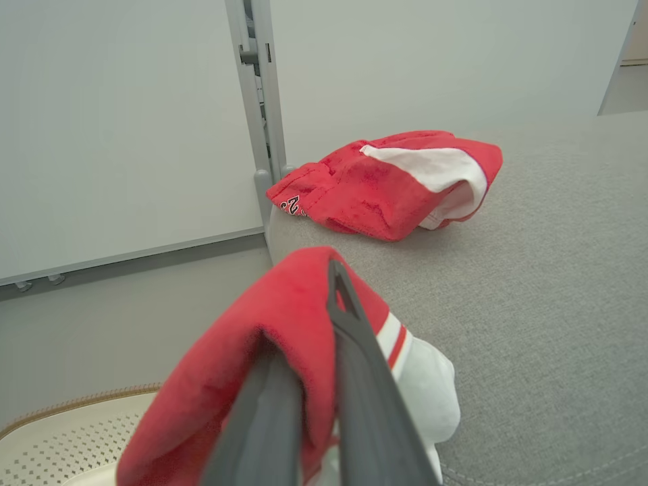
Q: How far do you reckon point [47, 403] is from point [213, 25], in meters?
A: 0.780 meters
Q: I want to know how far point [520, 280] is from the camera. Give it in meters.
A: 0.281 meters
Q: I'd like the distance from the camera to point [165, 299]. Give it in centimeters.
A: 78.2 centimeters
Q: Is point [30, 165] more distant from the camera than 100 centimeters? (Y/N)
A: N
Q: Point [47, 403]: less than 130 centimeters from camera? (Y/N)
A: Y
